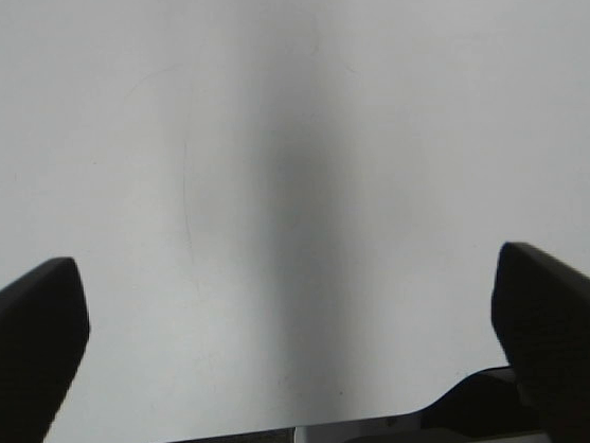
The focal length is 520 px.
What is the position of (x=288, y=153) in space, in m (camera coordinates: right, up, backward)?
(-0.004, 0.044, -0.333)

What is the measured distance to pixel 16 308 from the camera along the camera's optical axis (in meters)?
0.094

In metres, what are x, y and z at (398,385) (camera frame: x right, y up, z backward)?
(0.067, -0.105, -0.347)

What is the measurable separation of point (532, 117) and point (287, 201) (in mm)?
171

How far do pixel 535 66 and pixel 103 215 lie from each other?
11.63 inches

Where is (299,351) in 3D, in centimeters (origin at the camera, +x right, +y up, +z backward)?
(0.3, -8.3, -34.0)

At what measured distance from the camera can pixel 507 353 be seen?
121mm

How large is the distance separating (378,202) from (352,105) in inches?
2.58

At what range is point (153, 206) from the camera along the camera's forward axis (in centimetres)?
32.8

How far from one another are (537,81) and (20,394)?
34.8 centimetres

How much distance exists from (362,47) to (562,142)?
147 mm

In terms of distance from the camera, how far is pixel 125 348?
33.0cm

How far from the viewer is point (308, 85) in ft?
1.090

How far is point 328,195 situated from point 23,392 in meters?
0.255

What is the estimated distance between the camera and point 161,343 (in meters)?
0.332

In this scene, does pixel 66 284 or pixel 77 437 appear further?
pixel 77 437

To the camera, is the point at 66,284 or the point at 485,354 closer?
the point at 66,284

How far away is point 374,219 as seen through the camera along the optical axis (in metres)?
0.340

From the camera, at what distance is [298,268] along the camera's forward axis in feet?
1.107

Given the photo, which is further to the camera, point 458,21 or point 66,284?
point 458,21

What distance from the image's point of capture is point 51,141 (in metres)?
0.320
